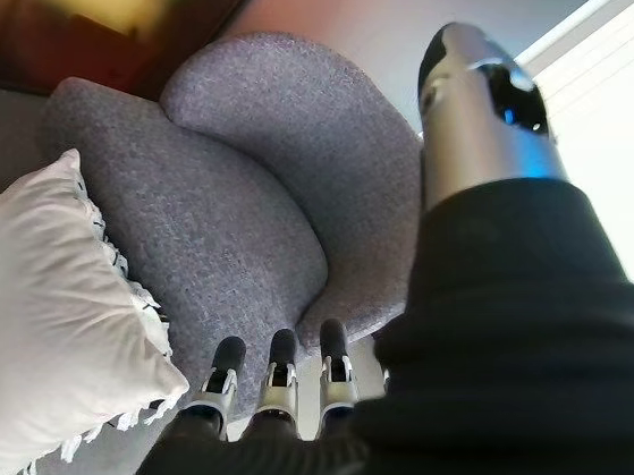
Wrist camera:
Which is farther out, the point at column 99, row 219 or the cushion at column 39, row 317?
point at column 99, row 219
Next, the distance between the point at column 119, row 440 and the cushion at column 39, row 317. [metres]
0.400
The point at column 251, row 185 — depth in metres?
0.791
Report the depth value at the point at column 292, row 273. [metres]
0.715
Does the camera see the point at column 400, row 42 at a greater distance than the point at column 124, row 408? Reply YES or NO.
YES
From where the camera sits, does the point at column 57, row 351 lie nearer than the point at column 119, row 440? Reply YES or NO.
YES
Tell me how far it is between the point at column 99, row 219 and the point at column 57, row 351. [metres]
0.183
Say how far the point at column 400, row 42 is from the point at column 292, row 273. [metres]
0.810
